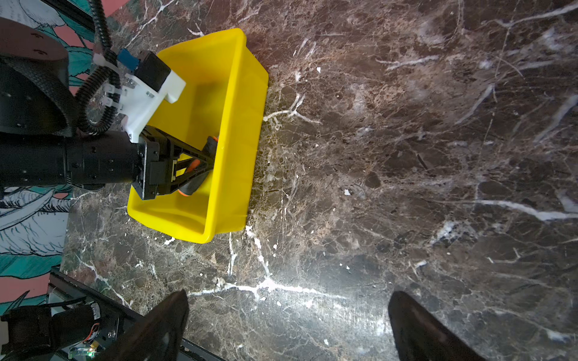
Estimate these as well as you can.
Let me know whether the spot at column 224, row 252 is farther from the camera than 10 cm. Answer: yep
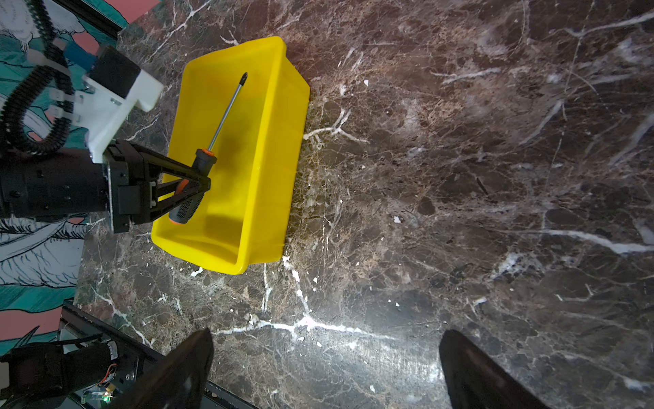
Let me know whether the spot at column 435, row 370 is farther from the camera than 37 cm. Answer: nope
